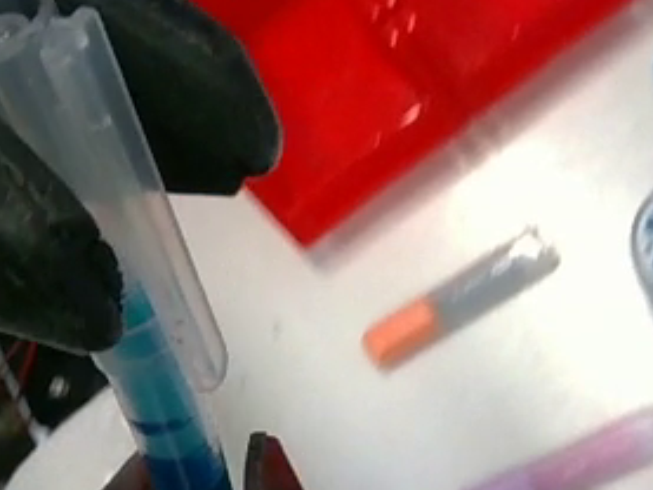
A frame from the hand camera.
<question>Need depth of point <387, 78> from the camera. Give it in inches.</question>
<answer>23 in.</answer>
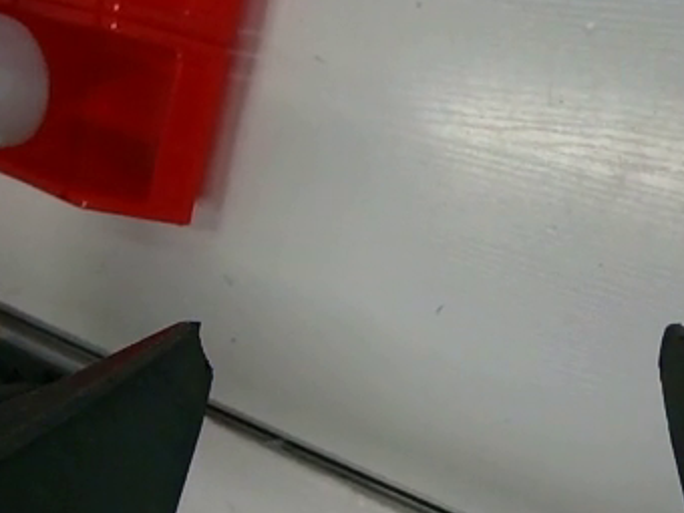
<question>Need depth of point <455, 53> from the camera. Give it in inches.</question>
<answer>18 in.</answer>
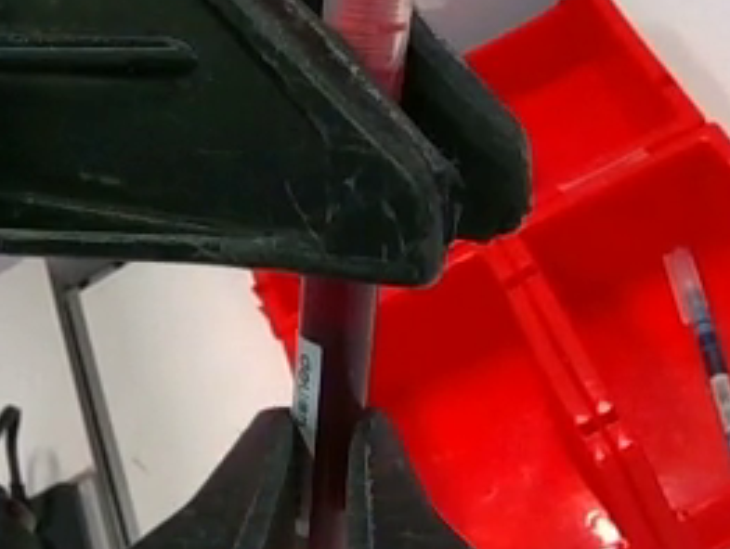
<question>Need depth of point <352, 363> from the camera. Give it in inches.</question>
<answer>5 in.</answer>
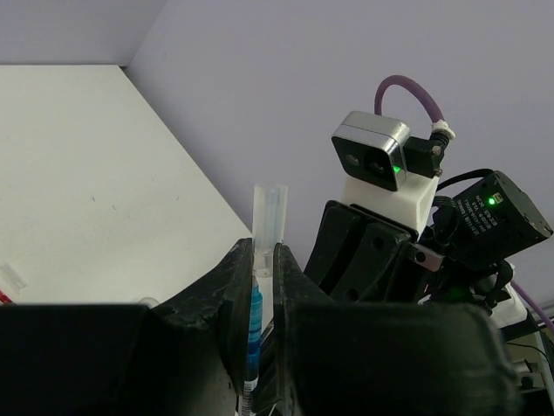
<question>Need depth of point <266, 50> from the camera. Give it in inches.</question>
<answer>28 in.</answer>
